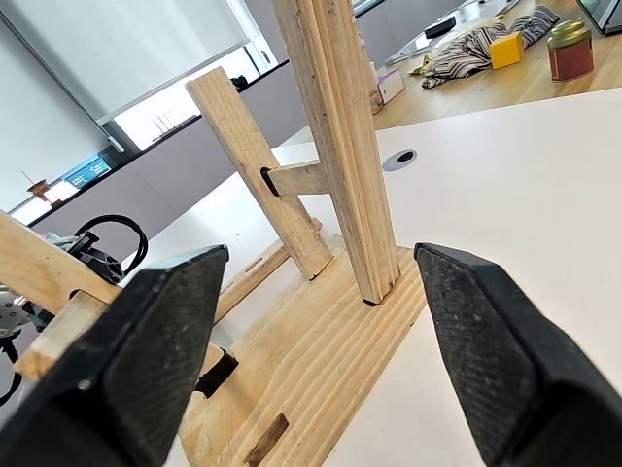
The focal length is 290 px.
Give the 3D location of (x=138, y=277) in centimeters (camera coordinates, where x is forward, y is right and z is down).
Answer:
(6.9, -4.2, 0.8)

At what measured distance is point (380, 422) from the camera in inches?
7.16

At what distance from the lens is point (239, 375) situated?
258 millimetres

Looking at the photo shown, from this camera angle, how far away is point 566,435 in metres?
0.05

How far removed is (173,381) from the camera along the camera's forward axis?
0.07 metres

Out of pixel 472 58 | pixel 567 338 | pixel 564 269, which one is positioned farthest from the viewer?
pixel 472 58

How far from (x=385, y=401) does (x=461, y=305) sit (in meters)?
0.14

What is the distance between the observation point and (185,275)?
0.238ft

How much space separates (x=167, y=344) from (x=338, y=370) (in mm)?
169

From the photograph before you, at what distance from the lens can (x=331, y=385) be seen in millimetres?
206

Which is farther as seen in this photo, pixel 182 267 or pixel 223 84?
pixel 223 84

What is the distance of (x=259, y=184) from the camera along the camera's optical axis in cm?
27.6

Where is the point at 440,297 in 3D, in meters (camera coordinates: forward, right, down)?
(0.084, 0.036, 0.015)

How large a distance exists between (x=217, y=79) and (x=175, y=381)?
0.25 meters

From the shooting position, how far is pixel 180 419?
0.07 m

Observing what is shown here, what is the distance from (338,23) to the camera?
0.442 ft

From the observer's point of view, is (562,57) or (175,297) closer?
(175,297)

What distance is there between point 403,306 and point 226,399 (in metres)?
0.16

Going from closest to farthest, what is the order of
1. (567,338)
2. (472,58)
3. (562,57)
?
(567,338) < (562,57) < (472,58)

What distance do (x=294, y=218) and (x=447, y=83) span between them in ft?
1.87

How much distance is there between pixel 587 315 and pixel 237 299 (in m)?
0.33

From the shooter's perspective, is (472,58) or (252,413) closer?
(252,413)

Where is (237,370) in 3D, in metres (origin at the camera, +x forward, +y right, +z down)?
(0.265, -0.071, 0.113)
